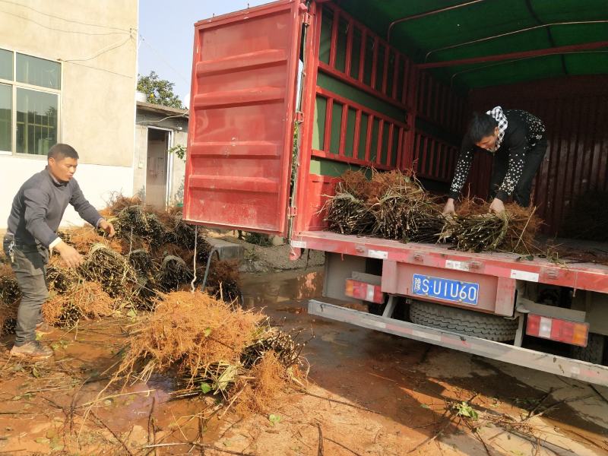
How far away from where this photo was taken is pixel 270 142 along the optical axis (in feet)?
11.9

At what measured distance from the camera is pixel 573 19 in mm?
4281

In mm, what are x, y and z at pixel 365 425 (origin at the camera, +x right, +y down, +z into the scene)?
(380, 1224, 2686)

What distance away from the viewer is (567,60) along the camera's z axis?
18.0ft

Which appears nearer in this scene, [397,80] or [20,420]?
[20,420]

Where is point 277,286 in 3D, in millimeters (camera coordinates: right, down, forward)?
(-393, 872, 6488)

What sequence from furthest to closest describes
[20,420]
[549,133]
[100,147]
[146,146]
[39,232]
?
[146,146]
[100,147]
[549,133]
[39,232]
[20,420]

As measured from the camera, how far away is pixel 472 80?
6.31 metres

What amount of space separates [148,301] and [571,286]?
161 inches

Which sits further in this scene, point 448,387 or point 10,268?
point 10,268

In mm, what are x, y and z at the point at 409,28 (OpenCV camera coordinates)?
(1121, -2124, 4605)

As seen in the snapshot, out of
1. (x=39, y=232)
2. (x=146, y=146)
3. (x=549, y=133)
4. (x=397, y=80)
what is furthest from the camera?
(x=146, y=146)

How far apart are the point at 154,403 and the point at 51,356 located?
4.21 ft

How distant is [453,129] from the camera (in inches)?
252

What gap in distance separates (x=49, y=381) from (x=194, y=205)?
1.92 meters

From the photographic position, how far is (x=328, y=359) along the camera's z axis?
3.79 meters

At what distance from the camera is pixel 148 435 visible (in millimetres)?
2457

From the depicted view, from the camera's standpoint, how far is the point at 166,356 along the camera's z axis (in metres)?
2.76

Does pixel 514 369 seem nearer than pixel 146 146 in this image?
Yes

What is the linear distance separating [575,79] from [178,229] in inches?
228

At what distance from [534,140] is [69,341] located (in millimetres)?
4689

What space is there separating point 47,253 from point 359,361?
111 inches

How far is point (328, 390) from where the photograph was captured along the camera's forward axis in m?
3.16
